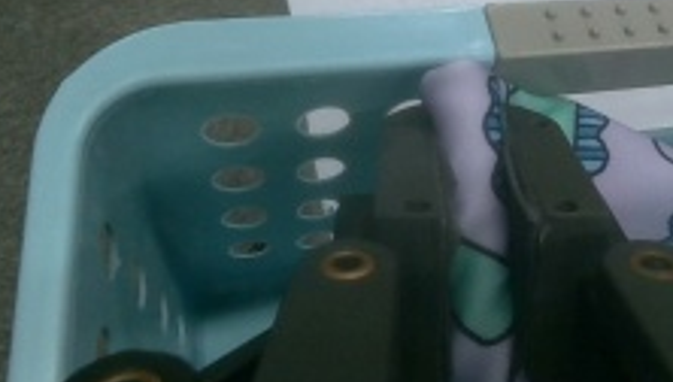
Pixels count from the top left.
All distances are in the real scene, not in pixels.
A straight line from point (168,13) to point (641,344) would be 1016mm long.
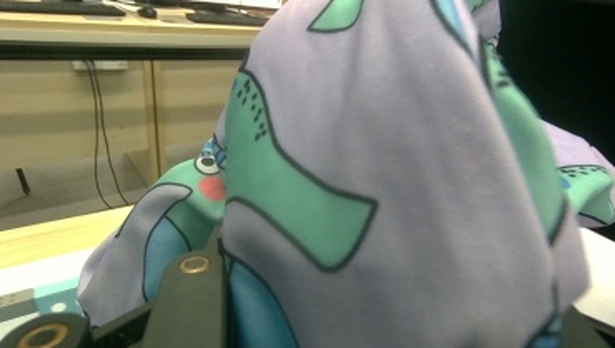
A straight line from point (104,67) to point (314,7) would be 1433mm long.
